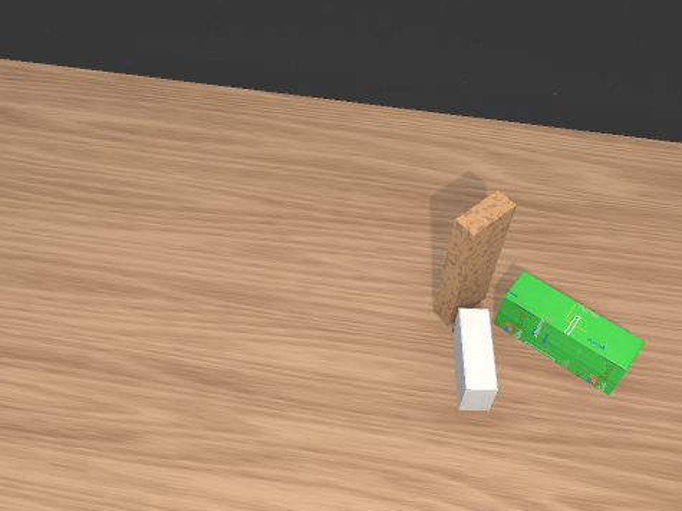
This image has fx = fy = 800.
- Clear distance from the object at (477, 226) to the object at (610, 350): 1.4 centimeters
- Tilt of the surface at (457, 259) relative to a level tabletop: 90 degrees
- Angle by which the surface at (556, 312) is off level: 0 degrees
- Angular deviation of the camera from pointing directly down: 35 degrees
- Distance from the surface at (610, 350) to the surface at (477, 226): 11.6 centimeters
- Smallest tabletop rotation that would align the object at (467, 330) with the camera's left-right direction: 90 degrees
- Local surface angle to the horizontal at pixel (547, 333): 90 degrees
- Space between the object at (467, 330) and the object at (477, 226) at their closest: 0.4 centimeters
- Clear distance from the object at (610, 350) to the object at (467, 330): 1.1 centimeters
